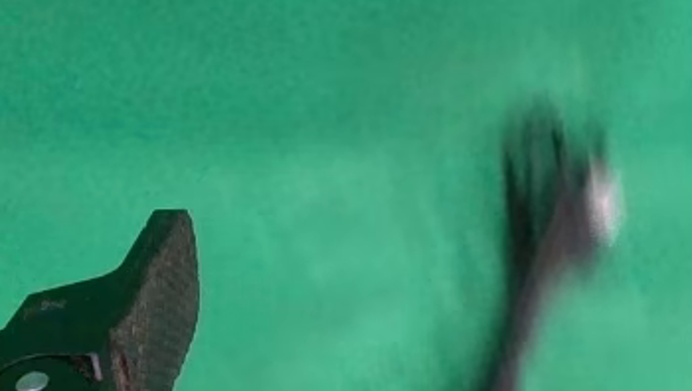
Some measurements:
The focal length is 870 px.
| the USB plug at <546, 234> z-depth | 0.275 m |
| the spot at pixel <661, 170> depth value | 0.276 m |
| measured depth of the spot at pixel <566, 158> | 0.271 m |
| the spot at pixel <524, 390> camera distance | 0.283 m |
| the spot at pixel <206, 289> range from camera | 0.263 m |
| the spot at pixel <501, 320> depth from viewpoint | 0.278 m |
| the spot at pixel <534, 326> range from camera | 0.280 m |
